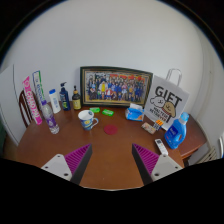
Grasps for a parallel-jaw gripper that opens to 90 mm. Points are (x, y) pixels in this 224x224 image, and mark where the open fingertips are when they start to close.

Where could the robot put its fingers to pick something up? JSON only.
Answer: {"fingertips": [[79, 122], [94, 121]]}

